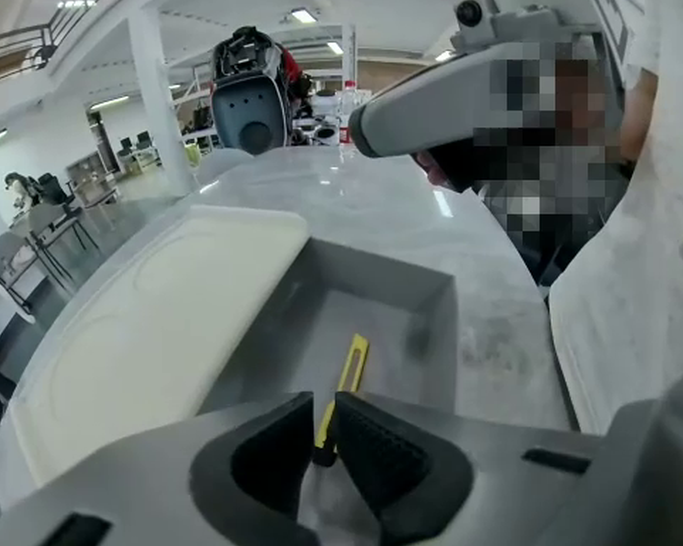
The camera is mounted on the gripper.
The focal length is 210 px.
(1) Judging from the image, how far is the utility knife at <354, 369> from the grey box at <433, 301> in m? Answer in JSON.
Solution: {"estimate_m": 0.092}
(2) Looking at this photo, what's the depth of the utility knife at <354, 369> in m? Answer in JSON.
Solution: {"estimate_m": 0.154}
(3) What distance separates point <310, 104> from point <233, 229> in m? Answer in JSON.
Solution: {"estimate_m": 2.145}
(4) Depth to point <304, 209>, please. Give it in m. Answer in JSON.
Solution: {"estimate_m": 0.365}
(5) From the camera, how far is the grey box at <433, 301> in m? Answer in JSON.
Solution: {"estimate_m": 0.183}
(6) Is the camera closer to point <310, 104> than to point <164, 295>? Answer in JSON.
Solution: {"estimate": false}
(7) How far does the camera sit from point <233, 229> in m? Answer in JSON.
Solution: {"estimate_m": 0.176}
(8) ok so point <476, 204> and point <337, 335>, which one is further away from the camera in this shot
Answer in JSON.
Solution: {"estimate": "point <476, 204>"}
